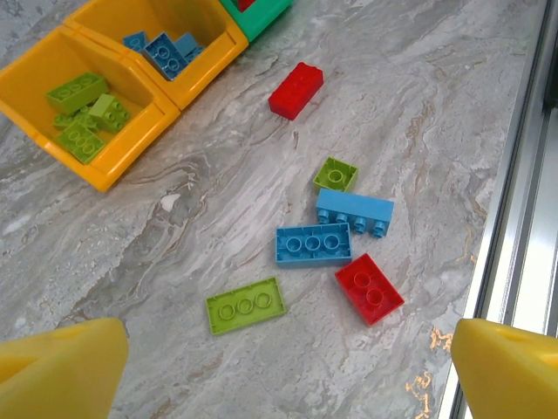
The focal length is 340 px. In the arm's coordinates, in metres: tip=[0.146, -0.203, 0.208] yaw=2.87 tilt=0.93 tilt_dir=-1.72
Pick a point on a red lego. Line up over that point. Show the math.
Red lego: at (367, 287)
Spot straight below the gripper: (330, 369)
Offset right in the image ≈ 0.034 m
Offset up in the image ≈ 0.057 m
Image right, in the arm's axes = (cos(yaw), sin(yaw)) = (cos(2.87), sin(2.87)) = (-0.963, 0.268)
Image up, in the arm's axes = (-sin(yaw), cos(yaw)) = (-0.268, -0.963)
Move = offset right × image right + offset up × image up = 0.034 × (-0.963, 0.268) + 0.057 × (-0.268, -0.963) = (-0.048, -0.046) m
Goal = tip + move = (0.146, -0.203) + (-0.048, -0.046) = (0.098, -0.249) m
Distance to move = √((-0.048)² + (-0.046)²) = 0.066 m
Lined up before the move (within 0.02 m)? 0.066 ≥ 0.02, so no
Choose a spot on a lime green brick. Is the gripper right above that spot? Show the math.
Lime green brick: at (107, 113)
Spot straight below the gripper: (330, 369)
Offset right in the image ≈ -0.234 m
Offset up in the image ≈ 0.263 m
Image right, in the arm's axes = (cos(yaw), sin(yaw)) = (cos(2.87), sin(2.87)) = (-0.963, 0.268)
Image up, in the arm's axes = (-sin(yaw), cos(yaw)) = (-0.268, -0.963)
Move = offset right × image right + offset up × image up = -0.234 × (-0.963, 0.268) + 0.263 × (-0.268, -0.963) = (0.155, -0.316) m
Goal = tip + move = (0.146, -0.203) + (0.155, -0.316) = (0.301, -0.519) m
Distance to move = √(0.155² + (-0.316)²) = 0.352 m
Lined up (within 0.02 m)? 0.352 ≥ 0.02, so no
